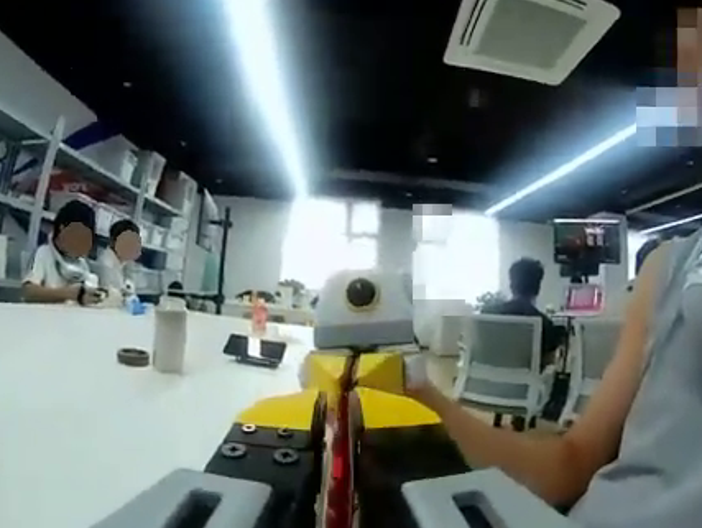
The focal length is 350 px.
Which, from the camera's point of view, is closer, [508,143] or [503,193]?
[508,143]

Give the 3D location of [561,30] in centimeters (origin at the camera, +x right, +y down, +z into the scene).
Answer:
(128.9, -136.8, 144.6)

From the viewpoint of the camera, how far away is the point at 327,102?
2.995 m

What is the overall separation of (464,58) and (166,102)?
9.327ft

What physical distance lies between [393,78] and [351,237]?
9.831 feet

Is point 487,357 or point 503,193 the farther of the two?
point 503,193

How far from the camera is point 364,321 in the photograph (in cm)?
26.4

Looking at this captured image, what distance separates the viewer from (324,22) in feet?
6.356

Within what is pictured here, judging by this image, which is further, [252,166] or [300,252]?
[300,252]

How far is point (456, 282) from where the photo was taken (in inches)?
201.74

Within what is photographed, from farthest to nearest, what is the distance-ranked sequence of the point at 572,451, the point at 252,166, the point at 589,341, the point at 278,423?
the point at 252,166, the point at 589,341, the point at 572,451, the point at 278,423

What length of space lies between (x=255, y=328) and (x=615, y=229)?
2755mm

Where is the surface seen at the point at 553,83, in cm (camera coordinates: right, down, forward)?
(155.5, -133.4, 204.5)

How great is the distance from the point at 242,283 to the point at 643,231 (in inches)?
272.45

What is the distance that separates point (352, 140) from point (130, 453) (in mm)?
3831

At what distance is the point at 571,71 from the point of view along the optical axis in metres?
2.023

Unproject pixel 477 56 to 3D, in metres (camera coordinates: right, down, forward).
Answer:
(0.874, -1.390, 1.944)

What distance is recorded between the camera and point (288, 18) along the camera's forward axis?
1.903m

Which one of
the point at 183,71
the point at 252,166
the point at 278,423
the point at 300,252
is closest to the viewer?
the point at 278,423

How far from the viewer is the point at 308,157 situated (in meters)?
4.228

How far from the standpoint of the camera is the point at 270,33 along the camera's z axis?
2044 mm

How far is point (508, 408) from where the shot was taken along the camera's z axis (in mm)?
1543

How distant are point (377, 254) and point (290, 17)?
3806mm
